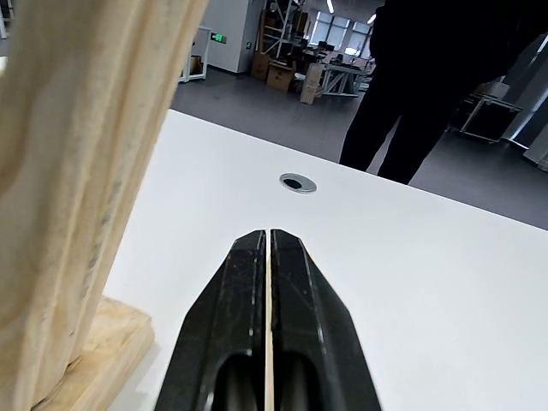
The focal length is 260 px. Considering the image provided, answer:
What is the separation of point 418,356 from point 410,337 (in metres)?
0.015

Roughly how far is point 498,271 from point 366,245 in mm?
174

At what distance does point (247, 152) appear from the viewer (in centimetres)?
43.4

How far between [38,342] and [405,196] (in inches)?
18.80

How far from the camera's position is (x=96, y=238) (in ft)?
0.243

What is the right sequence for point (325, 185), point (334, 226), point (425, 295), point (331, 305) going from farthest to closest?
point (325, 185)
point (334, 226)
point (425, 295)
point (331, 305)

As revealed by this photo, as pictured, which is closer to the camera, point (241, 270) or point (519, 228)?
point (241, 270)

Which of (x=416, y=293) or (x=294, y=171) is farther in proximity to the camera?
(x=294, y=171)

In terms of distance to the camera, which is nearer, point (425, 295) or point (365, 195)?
point (425, 295)

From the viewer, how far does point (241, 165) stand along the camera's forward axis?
15.39 inches

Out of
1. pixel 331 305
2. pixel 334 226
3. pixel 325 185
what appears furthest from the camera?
pixel 325 185

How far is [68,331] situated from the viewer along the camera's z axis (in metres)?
0.085

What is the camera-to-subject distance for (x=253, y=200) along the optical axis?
32.3cm

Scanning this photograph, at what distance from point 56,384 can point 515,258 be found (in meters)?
0.494

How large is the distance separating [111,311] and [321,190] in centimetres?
31.0

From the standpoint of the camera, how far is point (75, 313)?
0.274 ft

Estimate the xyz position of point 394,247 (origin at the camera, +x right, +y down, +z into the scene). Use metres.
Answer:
(0.150, 0.029, 0.314)

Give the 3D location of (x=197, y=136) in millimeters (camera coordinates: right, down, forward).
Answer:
(-122, -145, 437)

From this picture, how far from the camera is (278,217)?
30.6cm

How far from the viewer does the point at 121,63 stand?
55mm

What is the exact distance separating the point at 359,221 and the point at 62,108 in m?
0.333

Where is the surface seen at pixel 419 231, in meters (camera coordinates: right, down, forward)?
(0.206, 0.012, 0.359)

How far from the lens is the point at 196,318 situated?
0.062 meters
